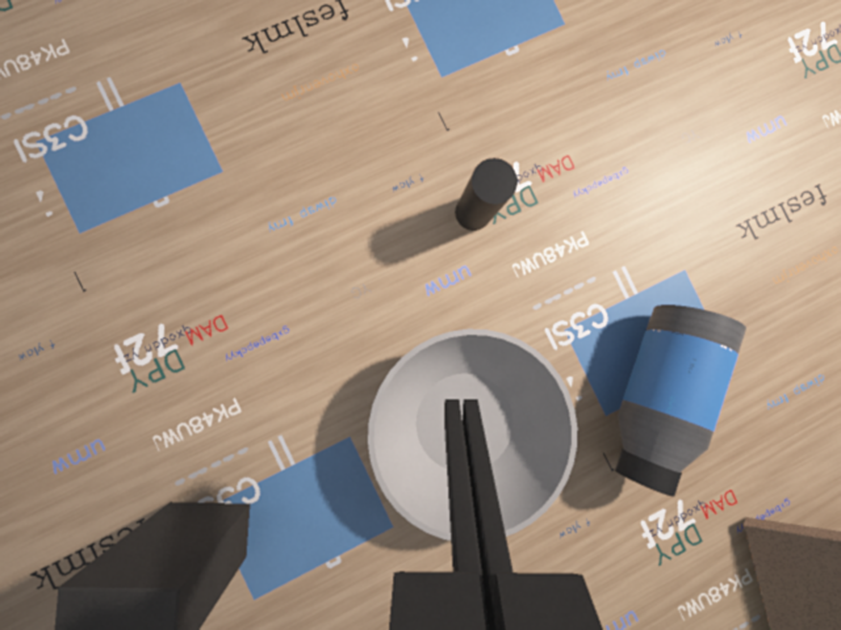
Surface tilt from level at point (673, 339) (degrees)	55
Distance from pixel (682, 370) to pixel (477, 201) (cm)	14
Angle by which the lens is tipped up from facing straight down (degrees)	5
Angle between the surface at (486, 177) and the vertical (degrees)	90
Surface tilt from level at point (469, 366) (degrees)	34
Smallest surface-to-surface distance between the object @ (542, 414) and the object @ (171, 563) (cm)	8
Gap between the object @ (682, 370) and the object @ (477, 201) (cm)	11
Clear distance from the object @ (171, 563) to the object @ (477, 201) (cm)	20
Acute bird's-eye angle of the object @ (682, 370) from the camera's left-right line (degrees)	70
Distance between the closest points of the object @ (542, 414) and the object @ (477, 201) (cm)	6
